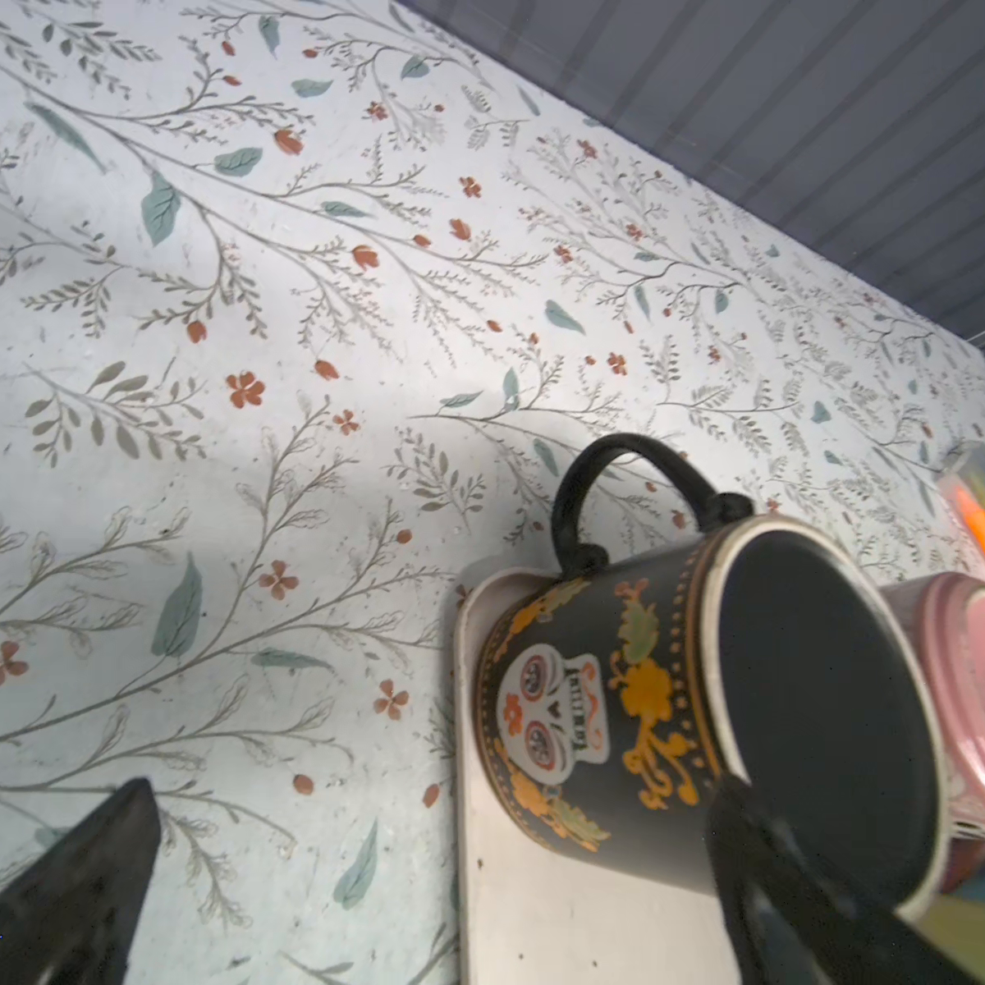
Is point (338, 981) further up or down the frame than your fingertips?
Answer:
down
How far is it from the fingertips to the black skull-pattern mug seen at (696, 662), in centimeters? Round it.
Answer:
8 centimeters
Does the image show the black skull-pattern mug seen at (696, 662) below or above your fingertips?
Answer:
above
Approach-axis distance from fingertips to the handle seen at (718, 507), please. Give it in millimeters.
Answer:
99 millimeters
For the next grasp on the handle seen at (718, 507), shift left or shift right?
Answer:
right
